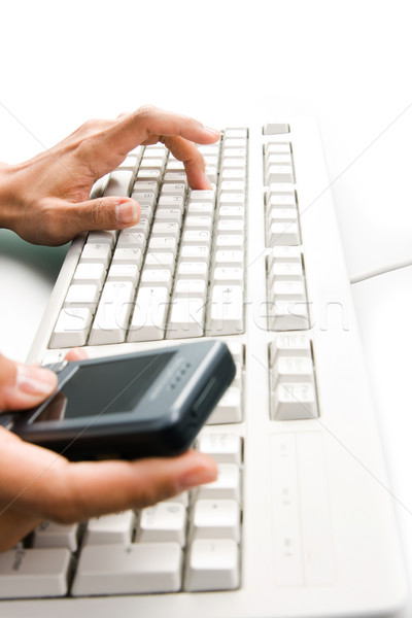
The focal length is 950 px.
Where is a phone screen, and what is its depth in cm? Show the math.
Location: (105, 387)
Edge pixels: (34, 419), (174, 353)
Span in the image = √((174 − 34)² + (419 − 353)²) = 155 px
Physical span ≈ 5.3 cm
Distance from the camera = focal length × physical span ÷ span in the image = 950 × 5.3 ÷ 155 = 32.5 cm
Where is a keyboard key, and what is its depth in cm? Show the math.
Location: (129, 569)
Edge pixels: (76, 574), (180, 564)
Span in the image = √((180 − 76)² + (574 − 564)²) = 104 px
Physical span ≈ 3.3 cm
Distance from the camera = focal length × physical span ÷ span in the image = 950 × 3.3 ÷ 104 = 30.1 cm
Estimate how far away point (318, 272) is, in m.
0.410
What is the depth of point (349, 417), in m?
0.342
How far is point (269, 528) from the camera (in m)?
0.310
